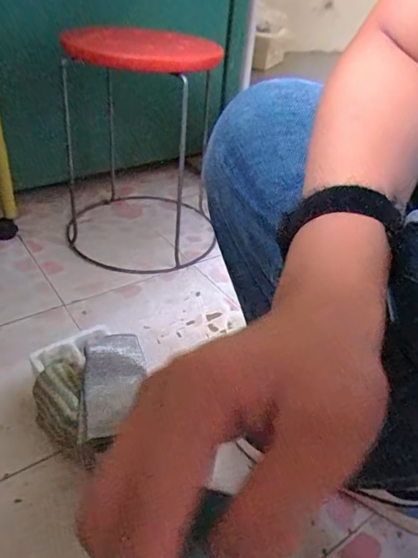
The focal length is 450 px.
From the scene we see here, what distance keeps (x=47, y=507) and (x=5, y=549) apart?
0.060 metres

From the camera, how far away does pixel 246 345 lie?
0.183 m

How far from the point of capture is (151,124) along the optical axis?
1149 mm

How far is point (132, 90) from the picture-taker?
917 millimetres

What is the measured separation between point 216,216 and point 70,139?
743mm

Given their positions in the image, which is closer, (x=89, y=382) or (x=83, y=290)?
(x=89, y=382)

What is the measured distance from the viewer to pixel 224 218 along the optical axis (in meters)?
0.408

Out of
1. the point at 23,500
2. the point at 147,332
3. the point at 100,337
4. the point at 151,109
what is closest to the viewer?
the point at 23,500

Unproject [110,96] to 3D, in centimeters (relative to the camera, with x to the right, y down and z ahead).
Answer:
(-19.8, -36.7, 90.1)

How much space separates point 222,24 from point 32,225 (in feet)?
2.479

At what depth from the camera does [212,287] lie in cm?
94.0

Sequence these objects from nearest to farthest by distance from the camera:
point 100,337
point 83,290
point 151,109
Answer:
point 100,337 < point 83,290 < point 151,109

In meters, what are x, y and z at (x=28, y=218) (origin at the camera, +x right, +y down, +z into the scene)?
(-0.442, -0.147, 1.093)

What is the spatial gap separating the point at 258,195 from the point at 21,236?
33.13 inches

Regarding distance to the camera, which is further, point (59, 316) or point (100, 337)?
point (59, 316)

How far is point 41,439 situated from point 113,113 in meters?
0.692

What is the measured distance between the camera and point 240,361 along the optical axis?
0.574 feet

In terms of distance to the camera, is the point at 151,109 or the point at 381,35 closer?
the point at 381,35

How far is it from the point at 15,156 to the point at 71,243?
273mm

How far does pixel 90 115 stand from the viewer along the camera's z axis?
37.55 inches

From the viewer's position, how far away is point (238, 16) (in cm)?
134.0

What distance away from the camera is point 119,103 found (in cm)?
95.2

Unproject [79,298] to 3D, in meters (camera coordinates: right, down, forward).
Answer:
(-0.256, 0.038, 0.883)
